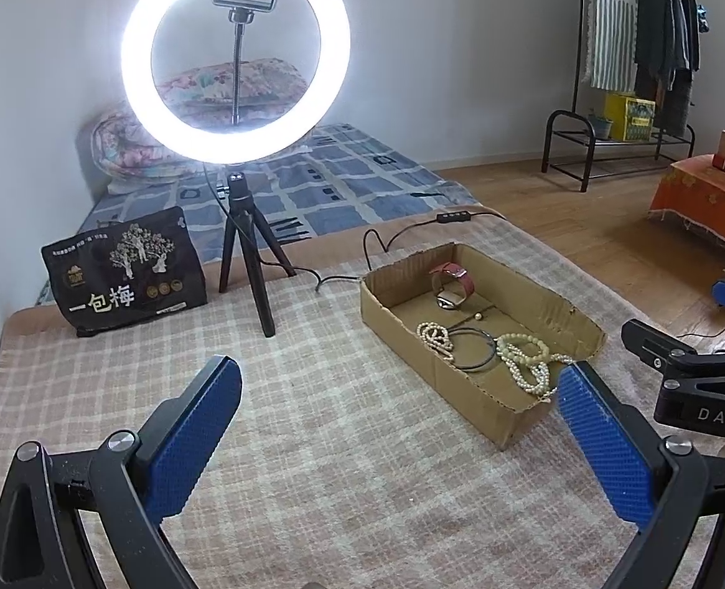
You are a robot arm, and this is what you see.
Q1. What's the length of the vector from the spot at (247,527) to the black printed bag at pixel (127,274)?
A) 14.5 inches
B) 9.0 inches
A1. A

Q2. What is the distance between the camera and the black printed bag at pixel (127,274)?
A) 18.2 inches
B) 10.6 inches
A2. A

Q3. whats closer to the camera the spot at (121,400) or the spot at (98,34)
A) the spot at (98,34)
B) the spot at (121,400)
A3. B

Q4. depth of the tripod at pixel (249,258)
A) 18.4 inches
B) 40.4 inches
A4. A

